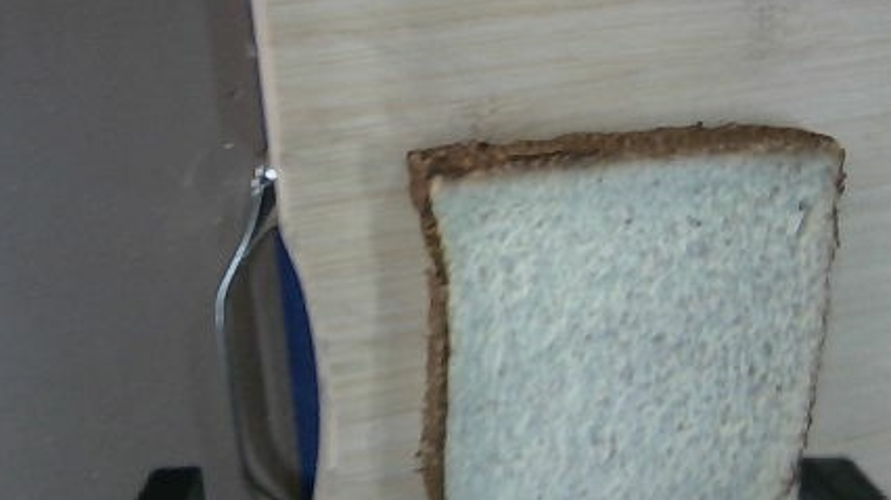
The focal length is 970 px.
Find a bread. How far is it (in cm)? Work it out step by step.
Pixel: (630, 321)
Endpoints: (430, 389), (815, 373)
Size in pixels = √((815 − 430)² + (389 − 373)²) = 385 px
True size ≈ 10.2 cm
Distance = focal length × true size / size in pixels = 970 × 10.2 / 385 = 25.7 cm
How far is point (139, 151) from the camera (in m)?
0.230
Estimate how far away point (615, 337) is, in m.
0.241
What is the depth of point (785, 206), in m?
0.240
